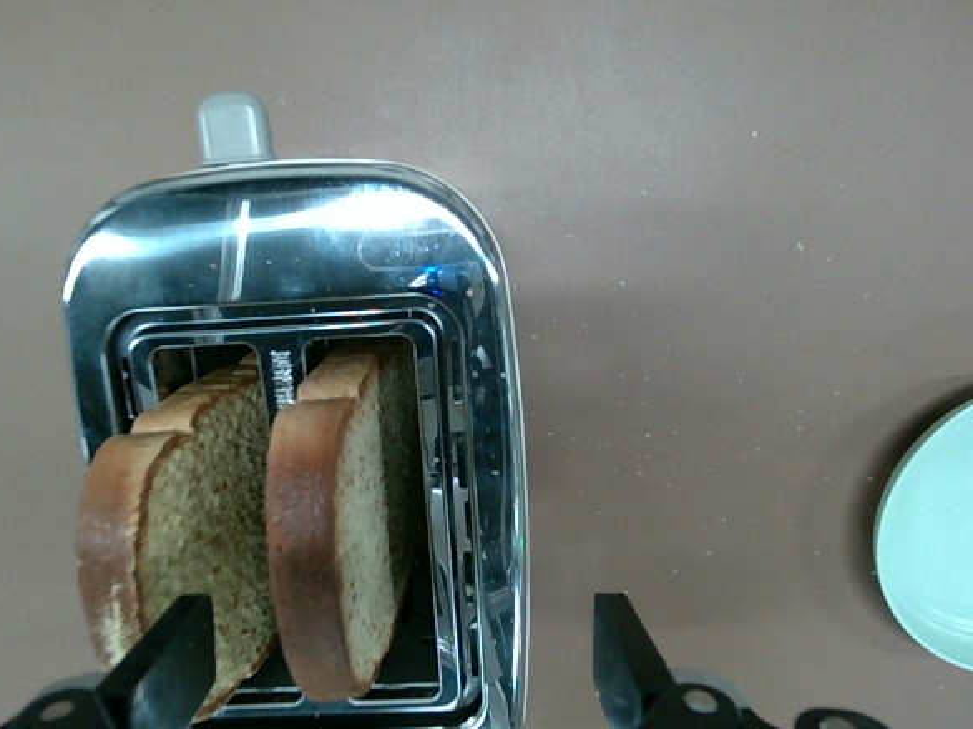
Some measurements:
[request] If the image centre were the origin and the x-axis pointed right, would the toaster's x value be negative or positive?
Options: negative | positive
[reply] negative
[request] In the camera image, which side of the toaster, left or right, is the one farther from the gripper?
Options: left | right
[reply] left
